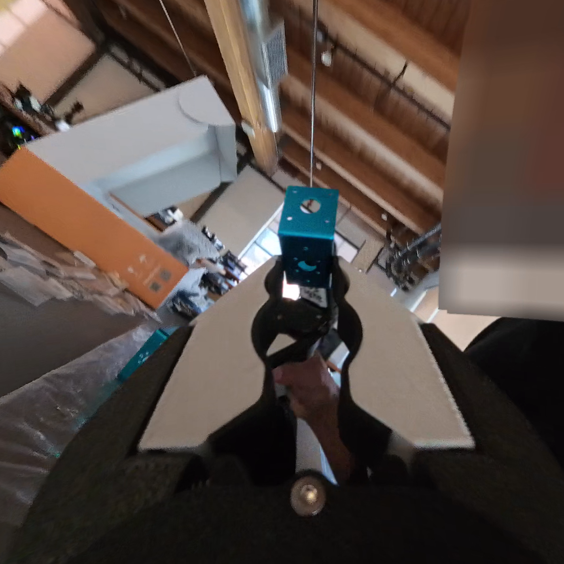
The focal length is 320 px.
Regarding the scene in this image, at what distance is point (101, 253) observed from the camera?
0.53 meters

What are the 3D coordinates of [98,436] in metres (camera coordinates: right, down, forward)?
(-0.036, 0.031, 0.067)

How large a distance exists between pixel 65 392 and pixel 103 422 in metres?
0.21

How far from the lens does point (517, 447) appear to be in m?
0.06

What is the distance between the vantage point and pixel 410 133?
12.225 ft

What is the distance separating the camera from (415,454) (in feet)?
0.20

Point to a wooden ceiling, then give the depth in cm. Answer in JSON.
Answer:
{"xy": [385, 12], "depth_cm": 268.1}

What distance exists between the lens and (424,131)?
3.53 meters

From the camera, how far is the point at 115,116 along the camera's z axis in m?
0.52

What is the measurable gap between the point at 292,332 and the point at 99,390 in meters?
0.16

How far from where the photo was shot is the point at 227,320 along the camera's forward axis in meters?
0.10

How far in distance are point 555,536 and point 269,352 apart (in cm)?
23.6

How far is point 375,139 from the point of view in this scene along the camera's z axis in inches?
150.36

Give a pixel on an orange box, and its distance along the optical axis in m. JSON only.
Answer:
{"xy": [85, 226], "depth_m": 0.521}

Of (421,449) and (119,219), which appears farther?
(119,219)

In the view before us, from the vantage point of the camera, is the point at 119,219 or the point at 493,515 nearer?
the point at 493,515

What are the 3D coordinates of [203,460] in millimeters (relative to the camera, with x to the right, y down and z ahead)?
(-15, 35, 64)

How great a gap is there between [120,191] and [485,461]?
0.91 metres

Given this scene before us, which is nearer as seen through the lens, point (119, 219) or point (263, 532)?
point (263, 532)
